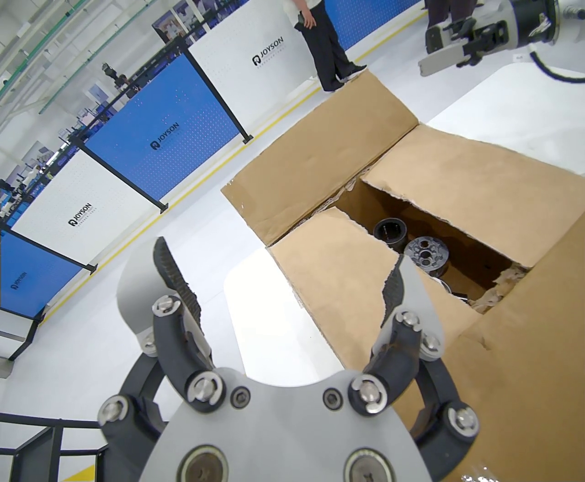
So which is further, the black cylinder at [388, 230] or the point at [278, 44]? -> point at [278, 44]
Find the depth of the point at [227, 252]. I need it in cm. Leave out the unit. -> 178
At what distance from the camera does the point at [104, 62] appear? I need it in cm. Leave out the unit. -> 278
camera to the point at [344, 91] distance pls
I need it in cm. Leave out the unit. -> 33
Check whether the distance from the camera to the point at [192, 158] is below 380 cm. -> yep
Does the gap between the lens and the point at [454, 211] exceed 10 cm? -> yep
